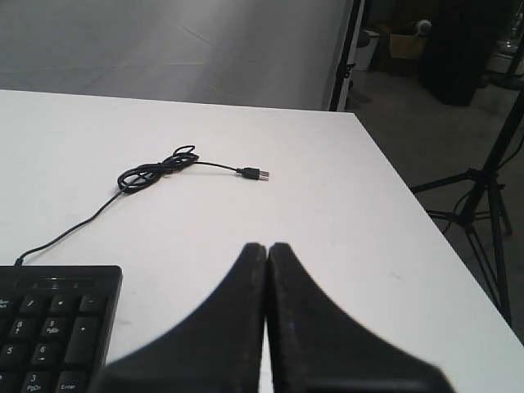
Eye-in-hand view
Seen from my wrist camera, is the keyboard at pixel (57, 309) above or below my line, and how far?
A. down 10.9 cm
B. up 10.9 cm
A.
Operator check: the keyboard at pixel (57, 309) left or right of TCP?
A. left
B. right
A.
